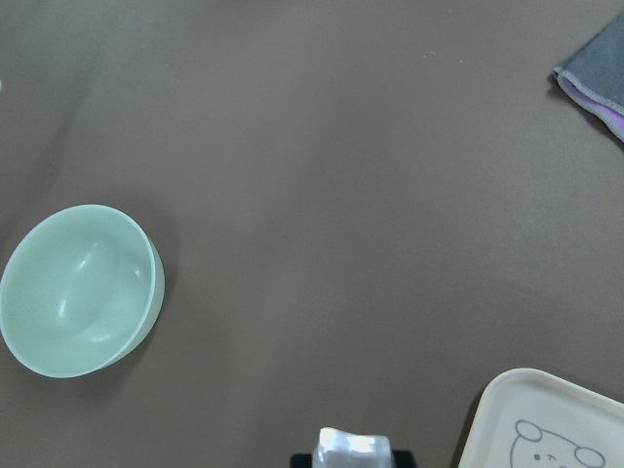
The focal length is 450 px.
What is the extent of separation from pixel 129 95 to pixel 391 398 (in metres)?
0.389

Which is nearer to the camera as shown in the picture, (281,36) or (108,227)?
(108,227)

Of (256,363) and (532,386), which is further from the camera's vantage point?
(256,363)

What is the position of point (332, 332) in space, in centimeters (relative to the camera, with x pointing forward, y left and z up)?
(36.4, -1.6, -8.1)

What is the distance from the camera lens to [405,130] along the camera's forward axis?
40.5cm

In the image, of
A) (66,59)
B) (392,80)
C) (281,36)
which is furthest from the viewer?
(66,59)

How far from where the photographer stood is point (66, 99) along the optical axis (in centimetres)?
48.1

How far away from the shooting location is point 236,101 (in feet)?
1.457

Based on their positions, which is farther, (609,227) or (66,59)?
(66,59)

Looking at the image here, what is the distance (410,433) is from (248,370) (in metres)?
0.134

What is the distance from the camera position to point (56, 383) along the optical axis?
38.9 centimetres

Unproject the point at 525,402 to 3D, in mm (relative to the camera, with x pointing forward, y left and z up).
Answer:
(324, -152, -122)

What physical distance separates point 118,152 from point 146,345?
19.5 centimetres

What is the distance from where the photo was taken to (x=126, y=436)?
366 mm

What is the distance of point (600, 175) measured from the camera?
0.365m

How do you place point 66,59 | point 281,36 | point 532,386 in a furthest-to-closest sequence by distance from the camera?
point 66,59
point 281,36
point 532,386

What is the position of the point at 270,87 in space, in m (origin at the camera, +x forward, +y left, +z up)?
(0.443, 0.042, 0.143)

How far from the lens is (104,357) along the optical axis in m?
0.364

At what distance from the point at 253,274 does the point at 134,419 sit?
0.153m

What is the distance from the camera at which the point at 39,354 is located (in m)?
0.352

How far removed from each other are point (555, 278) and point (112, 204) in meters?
0.394

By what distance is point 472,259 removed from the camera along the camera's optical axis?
1.189ft

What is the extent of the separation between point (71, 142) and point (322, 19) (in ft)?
0.936
